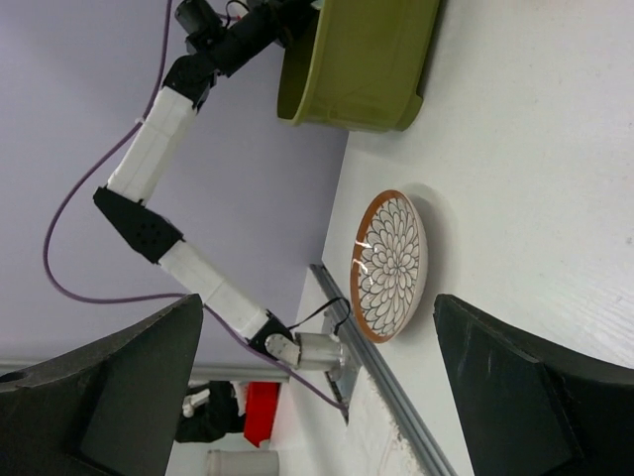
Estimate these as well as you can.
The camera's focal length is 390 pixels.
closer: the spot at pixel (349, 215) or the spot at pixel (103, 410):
spot at pixel (103, 410)
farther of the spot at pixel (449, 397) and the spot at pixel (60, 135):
spot at pixel (60, 135)
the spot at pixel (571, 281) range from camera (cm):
28.5
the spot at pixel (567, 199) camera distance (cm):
29.6
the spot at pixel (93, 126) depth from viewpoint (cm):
74.0
